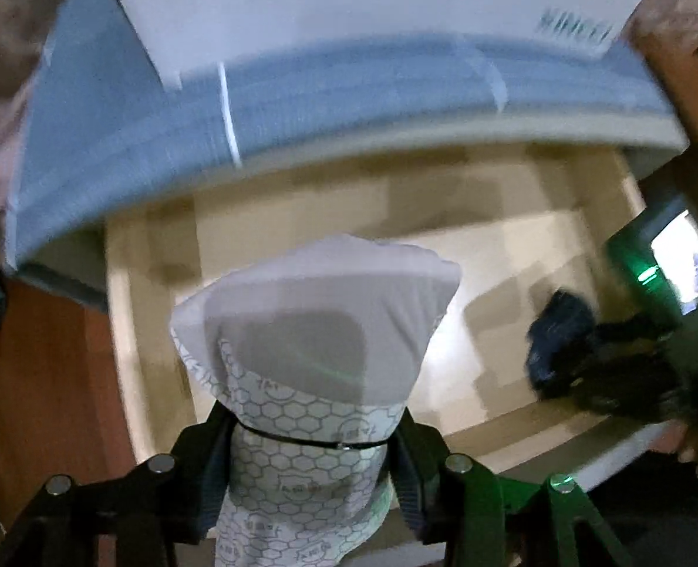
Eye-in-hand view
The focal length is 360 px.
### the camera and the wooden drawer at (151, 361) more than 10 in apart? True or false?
false

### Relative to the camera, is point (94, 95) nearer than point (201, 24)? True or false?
false

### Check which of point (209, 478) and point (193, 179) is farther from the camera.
point (193, 179)

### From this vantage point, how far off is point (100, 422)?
approx. 20.0 in

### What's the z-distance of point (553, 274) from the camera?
approx. 11.6 in

